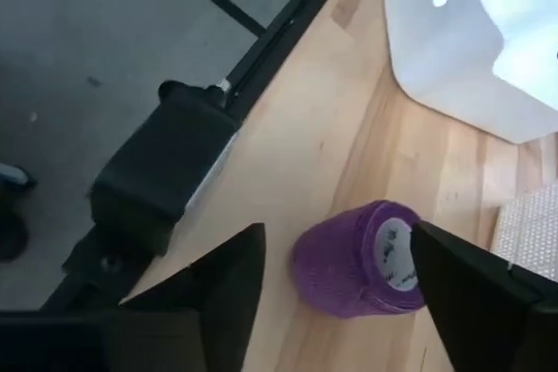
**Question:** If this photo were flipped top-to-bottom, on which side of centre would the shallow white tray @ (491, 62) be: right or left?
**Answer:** right

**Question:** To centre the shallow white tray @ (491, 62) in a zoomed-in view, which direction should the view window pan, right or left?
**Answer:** right

